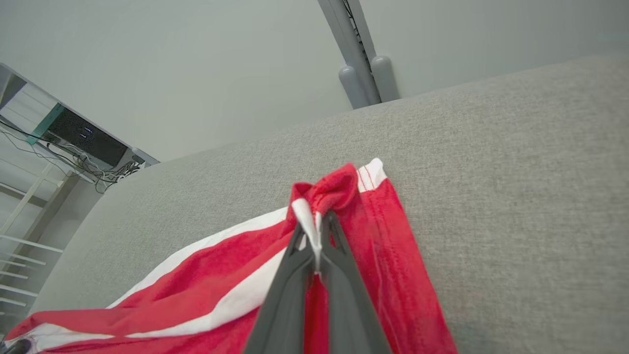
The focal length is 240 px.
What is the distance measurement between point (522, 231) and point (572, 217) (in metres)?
0.028

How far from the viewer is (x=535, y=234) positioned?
13.4 cm

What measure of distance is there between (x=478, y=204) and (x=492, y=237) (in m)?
0.021

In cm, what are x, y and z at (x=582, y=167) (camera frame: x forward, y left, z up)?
(13.3, -15.5, 0.5)

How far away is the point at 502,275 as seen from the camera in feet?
0.425

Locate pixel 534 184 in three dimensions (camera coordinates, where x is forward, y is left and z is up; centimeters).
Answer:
(14.1, -13.2, -0.5)

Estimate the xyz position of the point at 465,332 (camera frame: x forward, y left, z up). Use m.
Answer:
(0.121, -0.078, -0.079)

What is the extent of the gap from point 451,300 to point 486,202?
0.209 ft

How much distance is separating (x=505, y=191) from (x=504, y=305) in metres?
0.066

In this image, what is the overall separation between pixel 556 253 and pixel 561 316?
1.28 inches

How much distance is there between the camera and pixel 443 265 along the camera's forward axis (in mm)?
145

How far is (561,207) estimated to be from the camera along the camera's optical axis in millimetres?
135

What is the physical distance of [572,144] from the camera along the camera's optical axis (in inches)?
5.26

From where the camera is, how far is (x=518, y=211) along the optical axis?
14.3 cm

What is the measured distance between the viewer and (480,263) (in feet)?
0.451

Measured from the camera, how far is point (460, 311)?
128mm

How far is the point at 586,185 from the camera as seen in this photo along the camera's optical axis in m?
0.132
